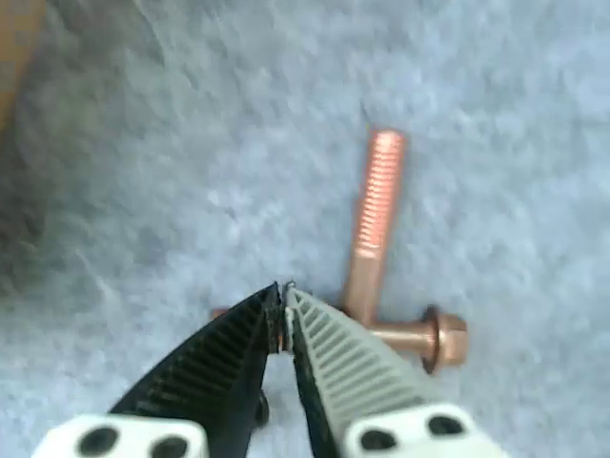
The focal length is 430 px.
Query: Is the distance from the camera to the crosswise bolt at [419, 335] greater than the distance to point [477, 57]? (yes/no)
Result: Yes
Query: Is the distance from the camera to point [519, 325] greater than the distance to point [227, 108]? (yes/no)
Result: Yes
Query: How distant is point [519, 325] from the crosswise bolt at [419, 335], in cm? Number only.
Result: 3.6
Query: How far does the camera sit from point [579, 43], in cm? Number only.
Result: 9.5
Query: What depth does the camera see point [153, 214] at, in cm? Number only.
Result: 11.3
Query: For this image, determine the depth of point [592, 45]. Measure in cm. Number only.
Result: 9.5
